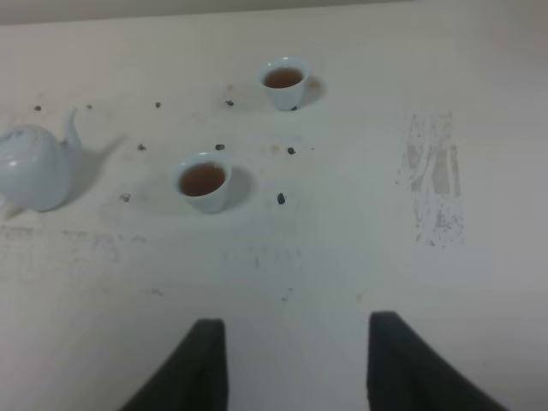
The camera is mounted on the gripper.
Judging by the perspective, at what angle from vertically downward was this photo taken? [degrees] 42
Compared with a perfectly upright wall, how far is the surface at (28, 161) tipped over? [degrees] 7
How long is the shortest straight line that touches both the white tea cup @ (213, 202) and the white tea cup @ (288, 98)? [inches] 4.3
